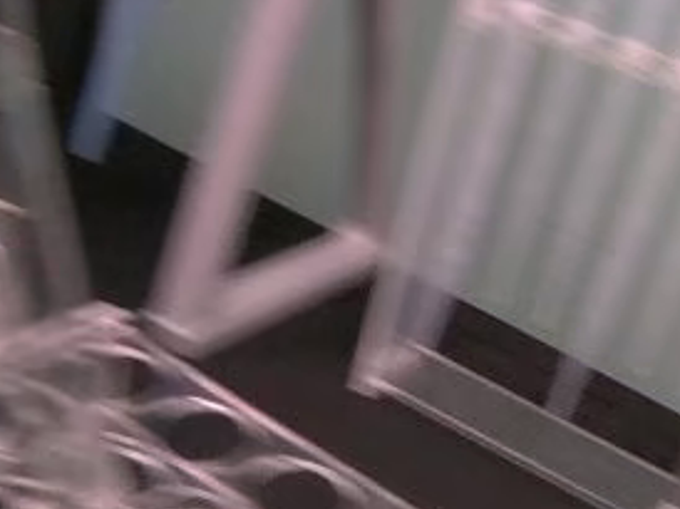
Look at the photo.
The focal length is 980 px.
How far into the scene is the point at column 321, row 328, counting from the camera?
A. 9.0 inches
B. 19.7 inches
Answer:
B
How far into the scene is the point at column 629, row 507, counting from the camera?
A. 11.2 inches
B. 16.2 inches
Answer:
B
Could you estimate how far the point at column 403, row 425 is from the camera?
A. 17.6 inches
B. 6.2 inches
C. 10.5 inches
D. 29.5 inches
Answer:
A
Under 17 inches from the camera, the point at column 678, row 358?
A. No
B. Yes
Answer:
A
